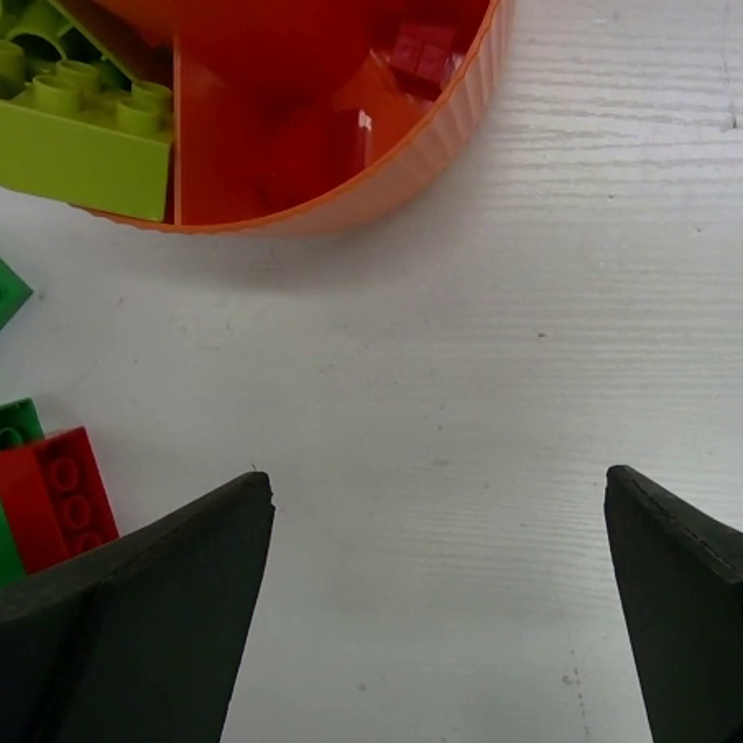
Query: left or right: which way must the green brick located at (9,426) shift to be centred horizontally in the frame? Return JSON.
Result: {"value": "right"}
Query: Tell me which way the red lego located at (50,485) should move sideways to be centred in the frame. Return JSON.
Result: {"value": "right"}
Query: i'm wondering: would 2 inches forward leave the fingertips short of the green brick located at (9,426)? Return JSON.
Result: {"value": true}
